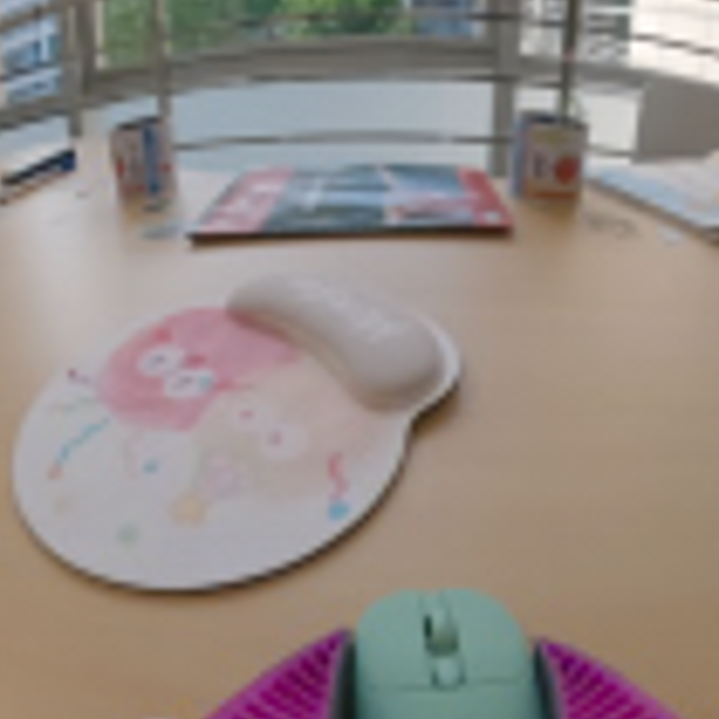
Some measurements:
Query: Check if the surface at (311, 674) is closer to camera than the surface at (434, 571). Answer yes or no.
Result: yes
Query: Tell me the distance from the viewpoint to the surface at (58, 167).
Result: about 811 mm
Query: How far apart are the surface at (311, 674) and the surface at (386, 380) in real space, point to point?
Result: about 194 mm
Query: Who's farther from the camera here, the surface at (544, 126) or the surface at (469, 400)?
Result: the surface at (544, 126)
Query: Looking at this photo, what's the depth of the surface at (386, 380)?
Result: about 304 mm
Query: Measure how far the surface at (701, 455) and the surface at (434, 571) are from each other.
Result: about 155 mm
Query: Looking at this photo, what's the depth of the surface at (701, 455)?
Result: about 267 mm
